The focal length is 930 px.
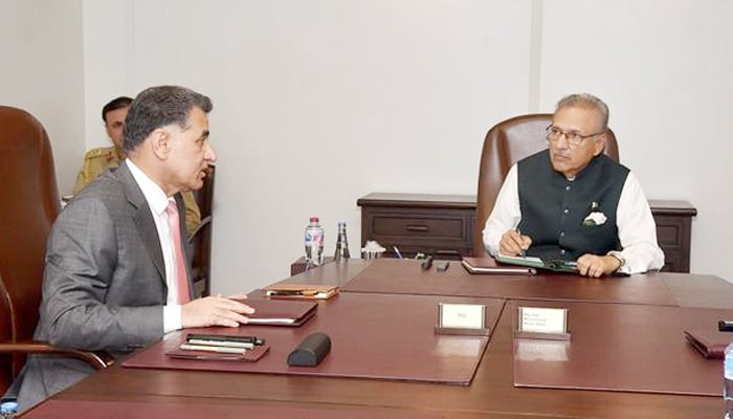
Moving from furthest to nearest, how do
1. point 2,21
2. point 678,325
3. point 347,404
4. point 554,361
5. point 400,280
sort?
point 2,21
point 400,280
point 678,325
point 554,361
point 347,404

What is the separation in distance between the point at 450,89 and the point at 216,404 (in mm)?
4210

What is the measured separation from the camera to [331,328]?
84.2 inches

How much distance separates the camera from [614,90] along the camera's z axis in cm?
539

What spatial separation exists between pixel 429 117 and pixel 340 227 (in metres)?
1.89

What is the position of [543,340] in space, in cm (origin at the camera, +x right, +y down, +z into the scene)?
(39, 29, 205)

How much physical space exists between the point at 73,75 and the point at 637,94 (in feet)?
11.2

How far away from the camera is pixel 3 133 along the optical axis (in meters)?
2.66

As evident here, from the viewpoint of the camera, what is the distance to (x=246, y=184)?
19.2 ft

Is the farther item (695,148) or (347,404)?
(695,148)

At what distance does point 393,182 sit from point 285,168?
688mm

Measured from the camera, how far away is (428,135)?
5.62 meters

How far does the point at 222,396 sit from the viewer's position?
1608mm

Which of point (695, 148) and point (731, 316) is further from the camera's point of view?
point (695, 148)

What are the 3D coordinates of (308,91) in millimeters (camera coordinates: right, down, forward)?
(-358, -725, 5723)

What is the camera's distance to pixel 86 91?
5.92m

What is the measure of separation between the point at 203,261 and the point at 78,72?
4.69ft

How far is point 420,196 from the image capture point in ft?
18.0

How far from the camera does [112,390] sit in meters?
1.64

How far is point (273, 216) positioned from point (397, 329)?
12.4 ft

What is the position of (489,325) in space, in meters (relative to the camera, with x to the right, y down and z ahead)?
(0.29, 0.27, 2.21)

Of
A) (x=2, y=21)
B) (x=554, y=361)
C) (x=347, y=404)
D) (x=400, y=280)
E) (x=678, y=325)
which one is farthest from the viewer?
(x=2, y=21)

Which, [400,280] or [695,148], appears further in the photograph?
[695,148]
